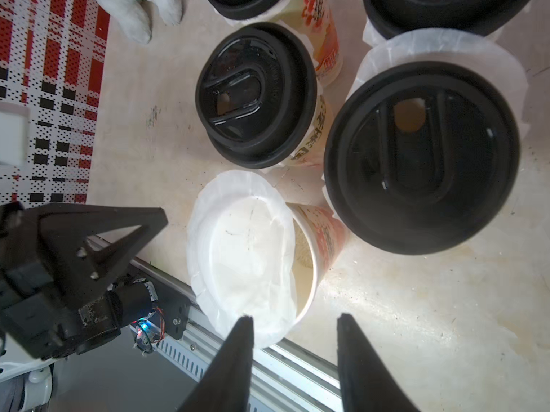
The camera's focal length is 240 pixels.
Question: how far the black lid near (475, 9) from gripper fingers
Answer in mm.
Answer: 161 millimeters

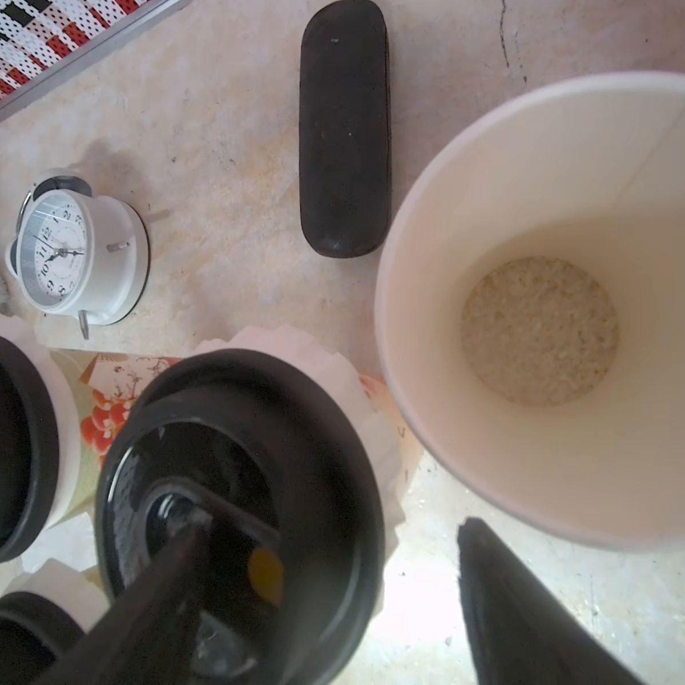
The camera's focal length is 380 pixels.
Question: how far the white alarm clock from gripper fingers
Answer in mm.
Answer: 353 millimeters

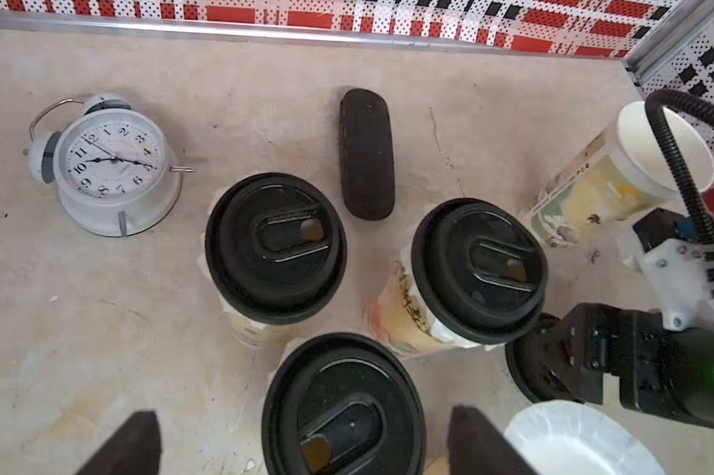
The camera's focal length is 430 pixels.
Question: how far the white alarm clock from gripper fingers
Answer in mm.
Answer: 370 millimeters

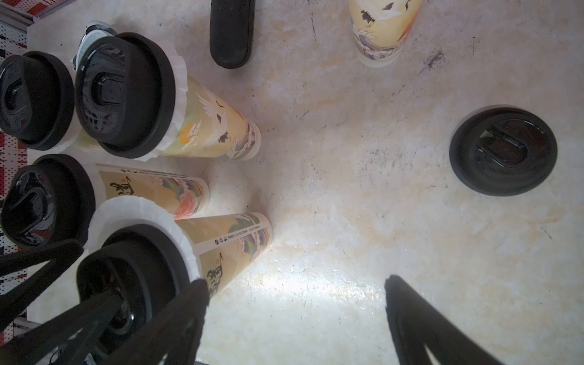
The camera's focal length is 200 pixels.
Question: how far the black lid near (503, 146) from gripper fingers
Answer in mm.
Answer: 263 millimeters

